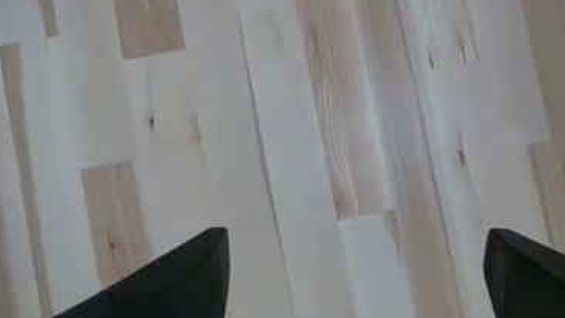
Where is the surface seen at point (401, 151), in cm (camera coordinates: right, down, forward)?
(9.1, -0.6, 37.1)

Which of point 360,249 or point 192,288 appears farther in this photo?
point 360,249

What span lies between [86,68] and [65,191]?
0.09 meters

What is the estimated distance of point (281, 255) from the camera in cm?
36.4

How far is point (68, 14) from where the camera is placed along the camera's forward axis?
379 mm

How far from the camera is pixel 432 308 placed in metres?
0.36

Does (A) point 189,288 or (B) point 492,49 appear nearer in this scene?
(A) point 189,288

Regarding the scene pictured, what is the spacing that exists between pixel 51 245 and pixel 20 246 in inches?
0.85

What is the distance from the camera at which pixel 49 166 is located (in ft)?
1.21

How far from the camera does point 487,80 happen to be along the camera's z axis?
14.79 inches

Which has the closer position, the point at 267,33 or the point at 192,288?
the point at 192,288

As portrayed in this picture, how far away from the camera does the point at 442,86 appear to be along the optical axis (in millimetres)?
375

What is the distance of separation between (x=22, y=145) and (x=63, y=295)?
0.11 meters

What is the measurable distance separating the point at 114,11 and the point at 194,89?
0.08 meters

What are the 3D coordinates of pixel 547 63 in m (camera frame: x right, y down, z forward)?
(0.209, -0.075, 0.377)

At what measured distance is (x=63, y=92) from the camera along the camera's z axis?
0.37 m

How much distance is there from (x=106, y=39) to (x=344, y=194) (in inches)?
8.34

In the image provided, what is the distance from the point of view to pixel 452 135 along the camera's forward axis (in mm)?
372

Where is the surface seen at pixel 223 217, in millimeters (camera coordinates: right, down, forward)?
(-43, 43, 366)

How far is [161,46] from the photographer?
0.38 metres

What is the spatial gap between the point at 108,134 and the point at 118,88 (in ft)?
0.12
